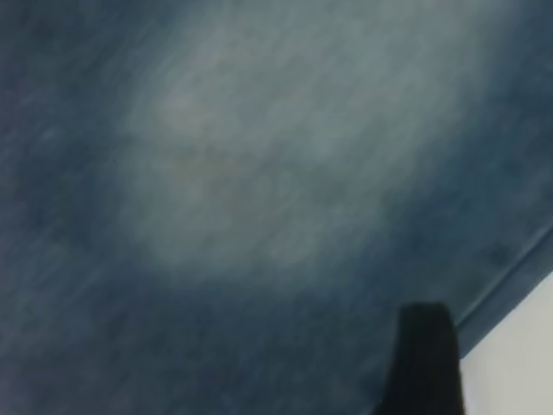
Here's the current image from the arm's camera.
Relative to the camera, pixel 370,395 sits at a depth of 10.5 inches.
Measured point to point, pixel 370,395 and pixel 378,318 are 0.9 inches apart.
From where the picture was taken, pixel 486,239 is about 10.9 inches away.
